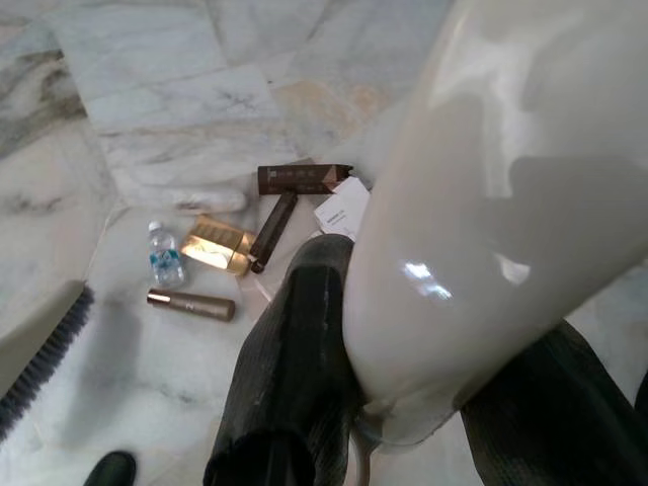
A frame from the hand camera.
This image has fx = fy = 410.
[request] In this picture, how far from the camera is pixel (52, 410) in centimetres?
[reply] 69.6 centimeters
[request] Is pixel (490, 382) nearer the camera than pixel (55, 264) is? True or false?
[reply] true
[request] the depth at pixel (609, 319) in centimetres?
[reply] 85.2 centimeters
[request] What distance is pixel (239, 48) from the camera at in centimetres?
[reply] 102.0 centimeters
